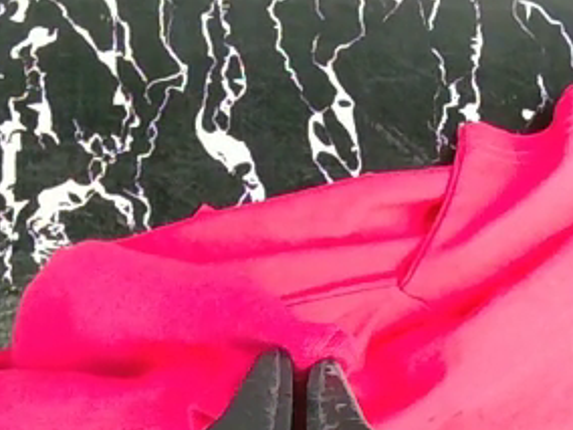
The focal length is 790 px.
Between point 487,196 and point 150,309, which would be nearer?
point 150,309

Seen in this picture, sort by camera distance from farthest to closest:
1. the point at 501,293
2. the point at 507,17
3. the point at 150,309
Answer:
the point at 507,17, the point at 501,293, the point at 150,309

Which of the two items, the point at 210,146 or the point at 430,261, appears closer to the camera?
the point at 430,261

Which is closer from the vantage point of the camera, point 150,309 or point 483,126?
point 150,309

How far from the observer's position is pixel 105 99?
15.07 inches

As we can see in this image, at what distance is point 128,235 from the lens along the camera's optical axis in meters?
0.372

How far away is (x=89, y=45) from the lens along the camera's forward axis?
0.387 m

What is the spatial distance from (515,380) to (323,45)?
0.619ft

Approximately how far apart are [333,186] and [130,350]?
22.1cm

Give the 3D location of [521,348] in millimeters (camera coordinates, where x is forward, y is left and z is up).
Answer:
(349, -107, -60)

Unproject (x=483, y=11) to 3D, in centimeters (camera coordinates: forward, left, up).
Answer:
(41.8, -10.3, 10.6)

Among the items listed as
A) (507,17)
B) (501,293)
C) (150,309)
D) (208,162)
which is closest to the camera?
(150,309)

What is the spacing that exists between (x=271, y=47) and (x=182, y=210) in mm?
94

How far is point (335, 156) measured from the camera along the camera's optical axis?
392 mm

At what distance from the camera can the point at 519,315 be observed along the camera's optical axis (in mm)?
348

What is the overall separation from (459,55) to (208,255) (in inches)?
6.66

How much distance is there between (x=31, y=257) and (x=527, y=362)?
233 millimetres

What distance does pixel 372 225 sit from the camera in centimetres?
36.4

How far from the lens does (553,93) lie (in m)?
0.414

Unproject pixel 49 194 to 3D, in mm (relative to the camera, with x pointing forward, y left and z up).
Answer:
(371, 110, 9)

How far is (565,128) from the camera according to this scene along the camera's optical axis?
14.92 inches

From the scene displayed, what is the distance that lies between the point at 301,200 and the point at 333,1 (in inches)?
4.41

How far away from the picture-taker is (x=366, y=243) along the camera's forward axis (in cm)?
35.9
